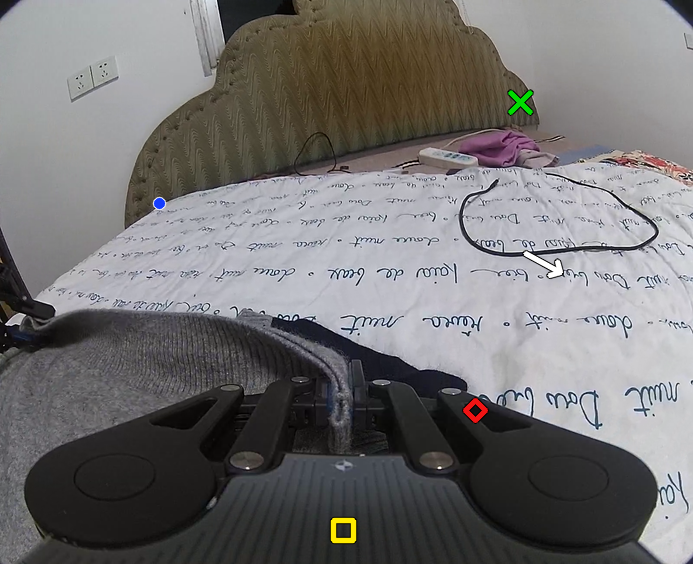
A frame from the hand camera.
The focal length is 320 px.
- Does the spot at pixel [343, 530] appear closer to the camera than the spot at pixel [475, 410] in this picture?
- yep
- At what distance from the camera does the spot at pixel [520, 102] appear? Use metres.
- about 1.386 metres
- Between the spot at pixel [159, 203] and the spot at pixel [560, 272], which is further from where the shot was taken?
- the spot at pixel [159, 203]
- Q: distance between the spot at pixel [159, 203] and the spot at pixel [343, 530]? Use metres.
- about 1.007 metres
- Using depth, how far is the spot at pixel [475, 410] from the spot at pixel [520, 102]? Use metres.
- about 1.939 metres
